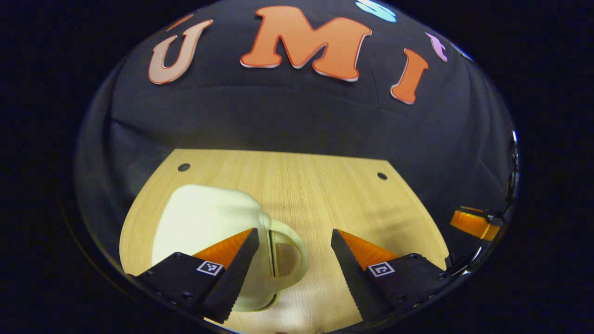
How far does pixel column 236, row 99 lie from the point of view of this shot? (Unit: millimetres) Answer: Around 433 mm.
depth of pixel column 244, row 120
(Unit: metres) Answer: 0.507 m or so.
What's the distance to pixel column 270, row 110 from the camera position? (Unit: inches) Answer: It's about 19.4 in away.
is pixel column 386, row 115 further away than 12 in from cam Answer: yes
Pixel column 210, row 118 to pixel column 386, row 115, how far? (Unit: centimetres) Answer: Straight line: 75.2 cm.
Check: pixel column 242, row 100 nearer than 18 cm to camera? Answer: no
